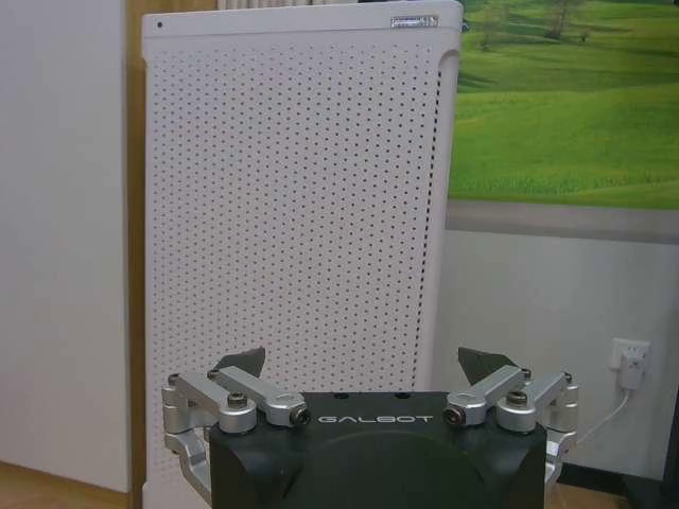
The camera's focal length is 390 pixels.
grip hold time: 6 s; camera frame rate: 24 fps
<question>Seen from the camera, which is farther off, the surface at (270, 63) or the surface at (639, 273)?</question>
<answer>The surface at (639, 273)</answer>
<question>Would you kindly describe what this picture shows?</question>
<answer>A dark gripper with silver linkages faces a tall white panel covered in small holes, with a picture of a green grassy landscape on the wall behind it to the right.</answer>
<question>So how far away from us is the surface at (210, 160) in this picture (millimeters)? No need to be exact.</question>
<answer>597 mm</answer>
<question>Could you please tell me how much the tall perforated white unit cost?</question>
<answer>I'm afraid I can't tell its price from the photo.</answer>
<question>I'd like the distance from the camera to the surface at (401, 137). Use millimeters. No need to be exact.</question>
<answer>532 mm</answer>
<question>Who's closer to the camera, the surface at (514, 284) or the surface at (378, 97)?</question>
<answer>The surface at (378, 97)</answer>
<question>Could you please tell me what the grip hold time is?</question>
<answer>6 s</answer>
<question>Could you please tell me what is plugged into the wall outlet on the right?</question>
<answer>A white plug with a white cord is plugged into the outlet.</answer>
